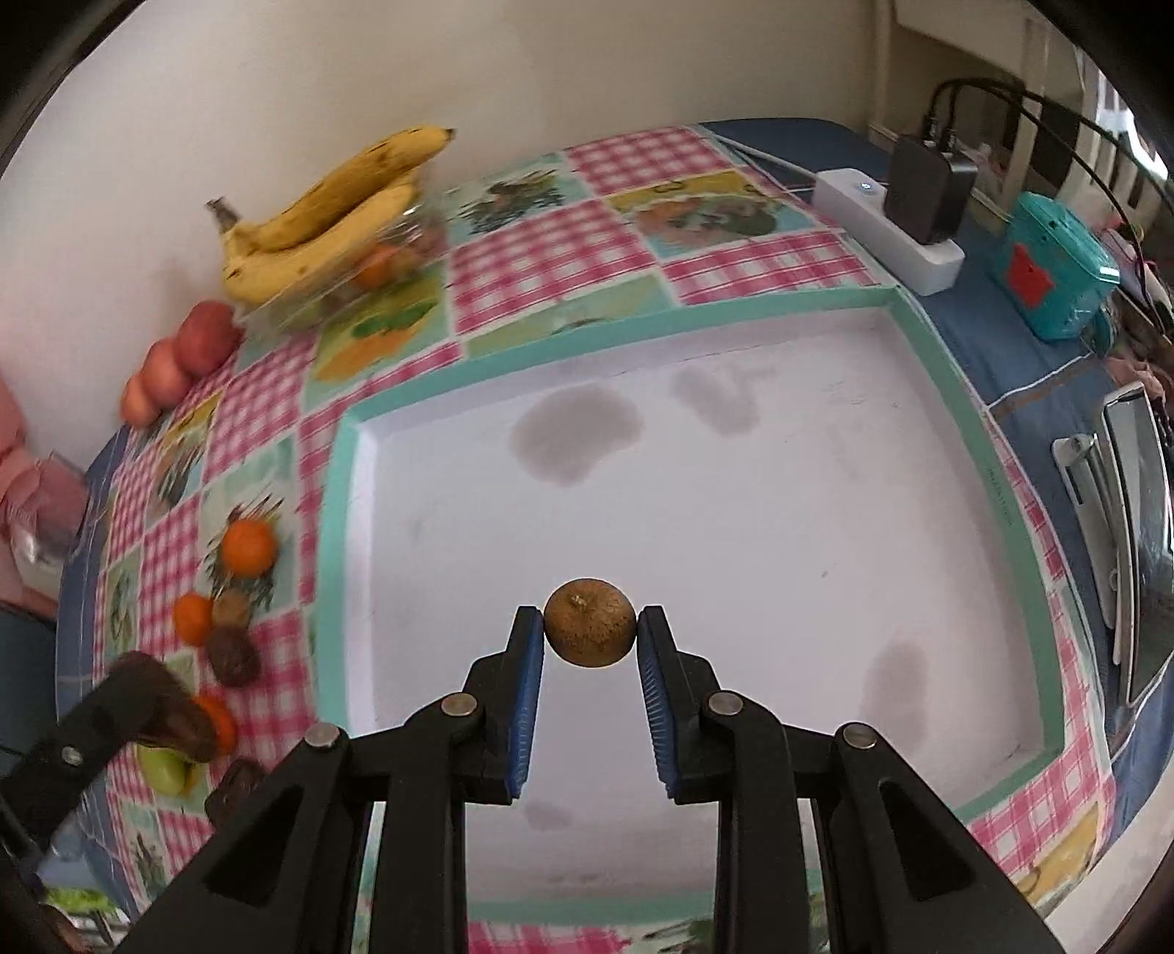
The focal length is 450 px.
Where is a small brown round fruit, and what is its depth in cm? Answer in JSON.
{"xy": [588, 617], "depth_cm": 10.7}
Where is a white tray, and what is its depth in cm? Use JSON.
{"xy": [776, 478], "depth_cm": 17.3}
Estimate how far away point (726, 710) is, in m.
0.067
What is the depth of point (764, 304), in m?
0.178
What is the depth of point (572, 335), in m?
0.189
